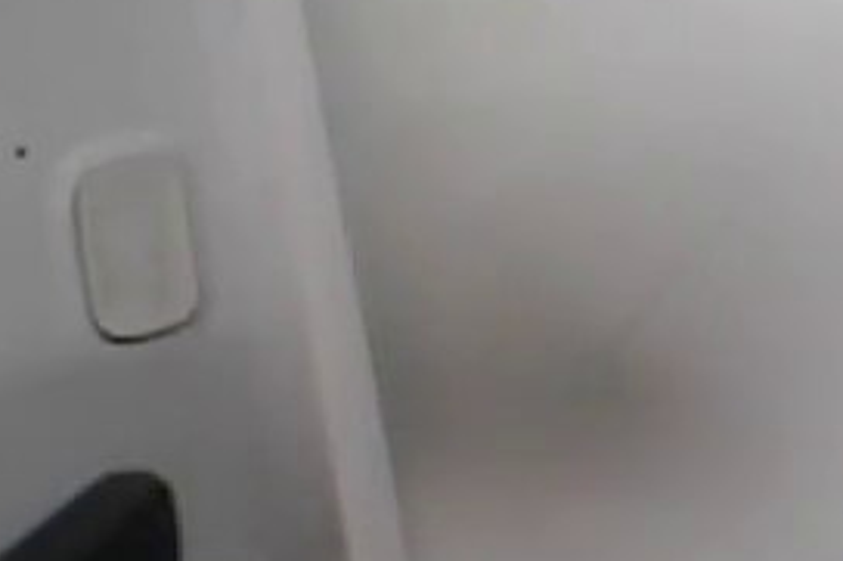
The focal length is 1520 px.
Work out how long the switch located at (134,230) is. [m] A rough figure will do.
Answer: around 0.02 m
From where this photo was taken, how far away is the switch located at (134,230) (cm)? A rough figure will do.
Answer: About 15 cm.
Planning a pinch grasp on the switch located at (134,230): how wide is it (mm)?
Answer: Approximately 11 mm.
